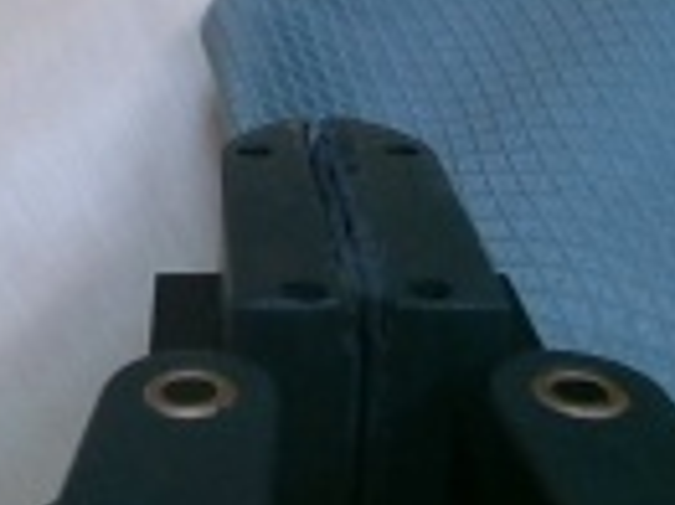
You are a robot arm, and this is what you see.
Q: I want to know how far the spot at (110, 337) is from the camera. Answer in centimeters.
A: Approximately 14.2 cm.
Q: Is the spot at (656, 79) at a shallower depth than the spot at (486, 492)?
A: No.
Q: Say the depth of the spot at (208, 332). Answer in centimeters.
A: Approximately 8.8 cm.
